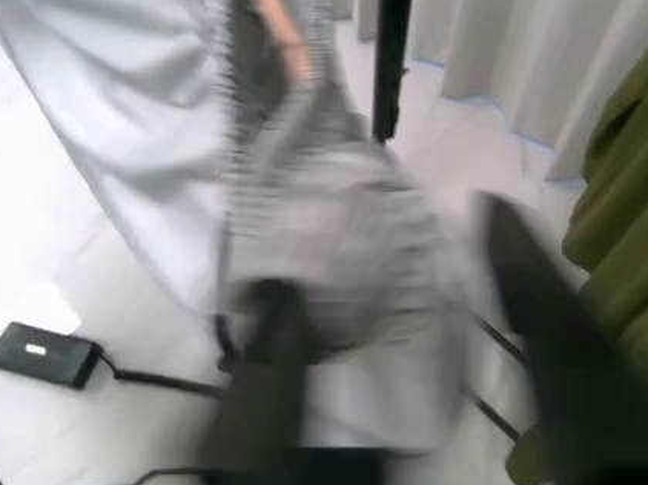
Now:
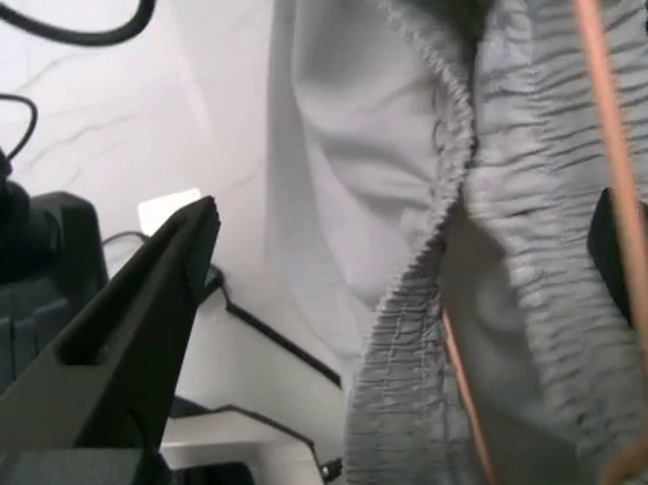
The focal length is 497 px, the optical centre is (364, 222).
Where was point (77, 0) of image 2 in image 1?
out of view
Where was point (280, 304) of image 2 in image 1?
[171, 350]
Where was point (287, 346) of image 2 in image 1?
[195, 388]
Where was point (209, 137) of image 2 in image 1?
[29, 208]
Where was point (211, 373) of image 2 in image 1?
[120, 452]
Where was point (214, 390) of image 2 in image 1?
[130, 468]
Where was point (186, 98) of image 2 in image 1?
out of view
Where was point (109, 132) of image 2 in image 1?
out of view
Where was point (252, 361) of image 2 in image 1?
[162, 419]
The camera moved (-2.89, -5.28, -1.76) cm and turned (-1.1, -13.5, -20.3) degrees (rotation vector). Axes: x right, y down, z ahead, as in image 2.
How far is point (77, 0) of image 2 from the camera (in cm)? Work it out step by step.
In image 1: out of view, so can't triangulate
Depth ≈ 167.8 cm
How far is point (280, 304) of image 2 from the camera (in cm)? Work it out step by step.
In image 1: (171, 350)
Lens distortion: small
With the camera's turn undone = (171, 350) rotated by (1.1, 13.5, 20.3) degrees = (267, 282)
Shift in y = 282 - 304 = -22 px
Pixels from centre = 282 - 222 = 60 px
Depth = (focal length · move down - pixels from centre · move ahead) / shift = (497 · (-5.28) - 60 · (-1.76)) / (-22) = (-2624.16 - (-105.6)) / (-22) = -2518.56 / (-22) = 114.5 cm
